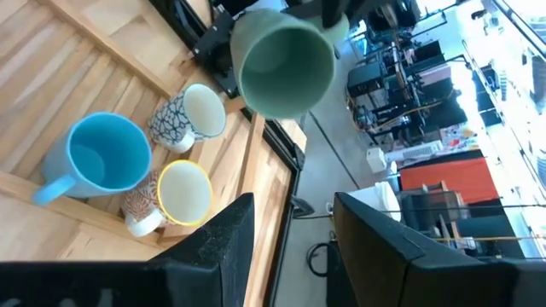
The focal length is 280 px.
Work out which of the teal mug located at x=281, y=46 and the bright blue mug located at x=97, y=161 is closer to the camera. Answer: The teal mug.
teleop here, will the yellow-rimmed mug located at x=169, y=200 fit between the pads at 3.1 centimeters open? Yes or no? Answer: No.
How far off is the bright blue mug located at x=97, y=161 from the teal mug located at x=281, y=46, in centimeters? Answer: 27.7 centimeters.
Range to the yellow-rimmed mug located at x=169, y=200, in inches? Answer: 13.1 inches.
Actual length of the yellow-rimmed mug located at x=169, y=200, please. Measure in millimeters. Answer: 119 millimeters.
